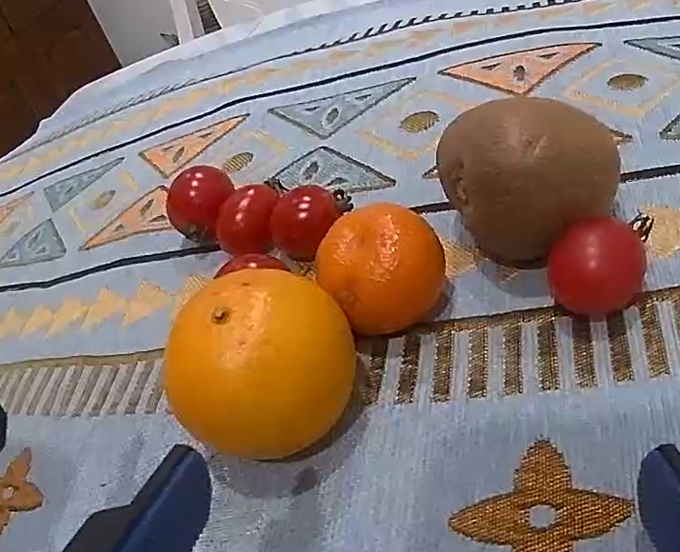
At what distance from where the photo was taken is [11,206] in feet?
1.366

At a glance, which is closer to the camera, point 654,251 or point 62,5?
point 654,251

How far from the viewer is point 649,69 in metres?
0.239

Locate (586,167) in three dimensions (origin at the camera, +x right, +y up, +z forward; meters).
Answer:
(0.072, 0.033, 0.161)

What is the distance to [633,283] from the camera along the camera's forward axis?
0.151 m

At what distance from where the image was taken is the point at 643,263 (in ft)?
0.500

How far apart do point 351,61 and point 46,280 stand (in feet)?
0.726

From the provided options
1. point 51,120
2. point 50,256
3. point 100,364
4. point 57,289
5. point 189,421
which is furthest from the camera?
point 51,120

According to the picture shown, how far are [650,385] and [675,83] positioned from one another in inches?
6.28

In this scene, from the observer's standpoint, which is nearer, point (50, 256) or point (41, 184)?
point (50, 256)

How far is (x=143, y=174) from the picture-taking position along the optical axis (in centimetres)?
34.5

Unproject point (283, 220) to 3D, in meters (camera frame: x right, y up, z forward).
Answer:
(-0.022, 0.021, 0.227)

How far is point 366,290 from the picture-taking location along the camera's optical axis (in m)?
0.174

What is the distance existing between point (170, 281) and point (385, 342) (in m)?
0.115

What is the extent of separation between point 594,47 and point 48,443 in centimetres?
31.4

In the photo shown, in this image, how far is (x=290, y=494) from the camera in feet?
0.527

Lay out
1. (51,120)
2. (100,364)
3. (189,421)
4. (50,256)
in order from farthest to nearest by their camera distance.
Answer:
(51,120) > (50,256) > (100,364) > (189,421)

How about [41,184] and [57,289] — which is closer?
[57,289]

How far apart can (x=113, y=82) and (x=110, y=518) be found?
0.622 metres

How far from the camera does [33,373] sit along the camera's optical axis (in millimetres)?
249

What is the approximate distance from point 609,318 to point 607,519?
64 millimetres

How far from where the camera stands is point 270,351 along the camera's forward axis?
146 millimetres

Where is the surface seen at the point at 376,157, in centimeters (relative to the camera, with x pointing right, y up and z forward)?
(1.6, 5.4, 26.6)
